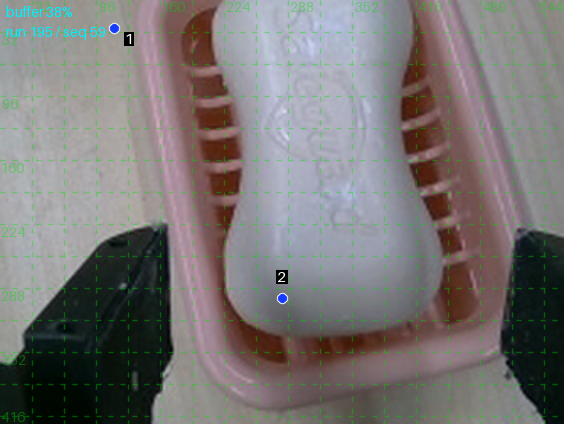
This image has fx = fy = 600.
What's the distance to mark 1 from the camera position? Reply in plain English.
0.198 meters or so.
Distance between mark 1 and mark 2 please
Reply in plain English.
Roughly 0.116 meters.
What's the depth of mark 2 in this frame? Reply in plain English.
It's about 0.135 meters away.
